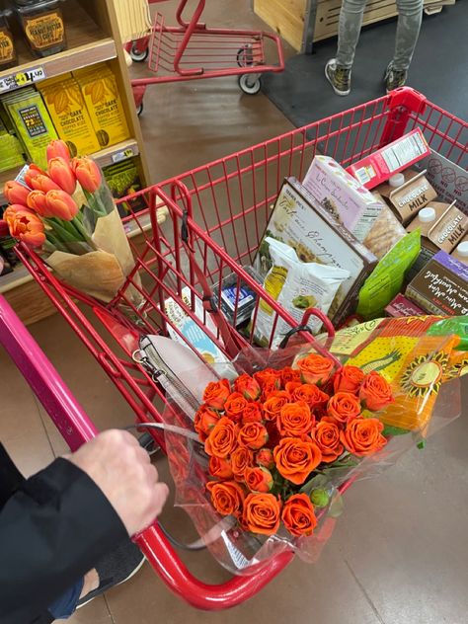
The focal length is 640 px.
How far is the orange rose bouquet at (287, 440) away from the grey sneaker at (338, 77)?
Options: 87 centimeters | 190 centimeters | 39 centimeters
190 centimeters
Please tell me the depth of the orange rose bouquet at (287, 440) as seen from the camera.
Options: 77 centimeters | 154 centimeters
77 centimeters
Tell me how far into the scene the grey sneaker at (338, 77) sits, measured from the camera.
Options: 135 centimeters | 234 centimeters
234 centimeters
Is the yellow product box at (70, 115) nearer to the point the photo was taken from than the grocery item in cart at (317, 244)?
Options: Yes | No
No
